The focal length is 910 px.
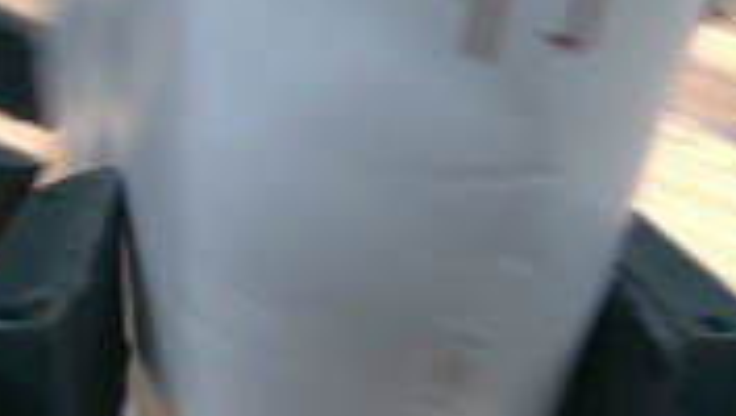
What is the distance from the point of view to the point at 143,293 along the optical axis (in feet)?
0.282

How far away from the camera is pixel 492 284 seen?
0.231ft

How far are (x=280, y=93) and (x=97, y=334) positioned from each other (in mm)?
34

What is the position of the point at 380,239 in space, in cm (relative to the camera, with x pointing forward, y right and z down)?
(6.6, 0.1, 0.2)

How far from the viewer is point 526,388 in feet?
0.263

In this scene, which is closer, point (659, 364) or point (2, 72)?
point (659, 364)

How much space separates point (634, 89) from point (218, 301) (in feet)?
0.114

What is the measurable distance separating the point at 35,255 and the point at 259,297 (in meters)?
0.024

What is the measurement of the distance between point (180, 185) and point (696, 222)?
0.255 m

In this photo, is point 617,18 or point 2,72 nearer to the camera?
point 617,18

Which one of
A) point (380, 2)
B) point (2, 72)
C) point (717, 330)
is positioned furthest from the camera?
point (2, 72)

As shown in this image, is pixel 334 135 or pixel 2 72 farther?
pixel 2 72

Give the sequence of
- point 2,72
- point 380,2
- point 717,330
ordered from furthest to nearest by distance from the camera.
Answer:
point 2,72 > point 717,330 > point 380,2

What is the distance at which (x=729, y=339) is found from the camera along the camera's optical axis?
0.250 feet

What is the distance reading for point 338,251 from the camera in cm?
6.7

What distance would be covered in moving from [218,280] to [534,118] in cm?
2.7

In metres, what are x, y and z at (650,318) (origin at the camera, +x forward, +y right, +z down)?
(0.080, 0.023, 0.009)

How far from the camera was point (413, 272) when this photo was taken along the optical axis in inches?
2.67

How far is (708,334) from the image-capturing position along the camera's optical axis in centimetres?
7.6

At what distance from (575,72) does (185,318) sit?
37 mm

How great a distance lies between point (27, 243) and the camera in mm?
82

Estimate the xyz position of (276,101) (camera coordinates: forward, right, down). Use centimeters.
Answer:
(6.1, -0.6, -0.7)

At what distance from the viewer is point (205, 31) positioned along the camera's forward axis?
61mm
